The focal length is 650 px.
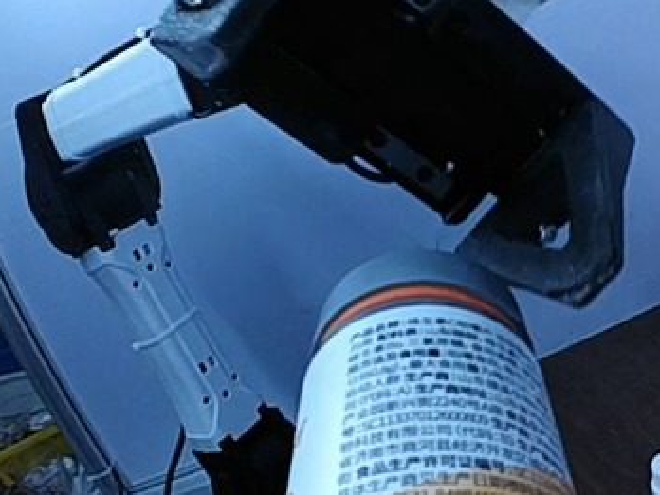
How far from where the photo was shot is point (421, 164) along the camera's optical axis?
0.204 meters

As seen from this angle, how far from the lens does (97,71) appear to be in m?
0.386

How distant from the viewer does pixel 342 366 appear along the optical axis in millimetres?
111

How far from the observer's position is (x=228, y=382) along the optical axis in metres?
0.525

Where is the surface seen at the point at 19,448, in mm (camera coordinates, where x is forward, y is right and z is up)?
(889, -488, -300)

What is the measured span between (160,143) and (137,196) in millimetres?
219

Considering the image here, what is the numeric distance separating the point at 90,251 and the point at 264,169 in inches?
10.97

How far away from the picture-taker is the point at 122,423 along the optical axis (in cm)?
77.6

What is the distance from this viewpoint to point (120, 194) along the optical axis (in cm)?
48.8

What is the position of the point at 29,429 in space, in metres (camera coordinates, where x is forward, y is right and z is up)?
(0.913, -0.479, -0.276)

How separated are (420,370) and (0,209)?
725 millimetres

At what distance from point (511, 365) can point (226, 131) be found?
63.1 centimetres

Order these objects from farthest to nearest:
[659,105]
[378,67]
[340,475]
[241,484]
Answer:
[659,105] → [241,484] → [378,67] → [340,475]

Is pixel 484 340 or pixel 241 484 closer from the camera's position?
pixel 484 340

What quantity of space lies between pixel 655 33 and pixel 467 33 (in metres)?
0.664

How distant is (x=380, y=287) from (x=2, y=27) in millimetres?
697

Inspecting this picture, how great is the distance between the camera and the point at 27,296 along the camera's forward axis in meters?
0.726

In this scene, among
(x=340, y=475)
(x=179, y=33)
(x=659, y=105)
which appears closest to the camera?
(x=340, y=475)

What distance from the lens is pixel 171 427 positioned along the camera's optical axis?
0.782m

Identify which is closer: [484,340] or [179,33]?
[484,340]

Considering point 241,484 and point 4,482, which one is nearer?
point 241,484

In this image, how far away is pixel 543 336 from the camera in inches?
30.82

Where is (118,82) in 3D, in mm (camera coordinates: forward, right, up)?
(373, -131, 100)
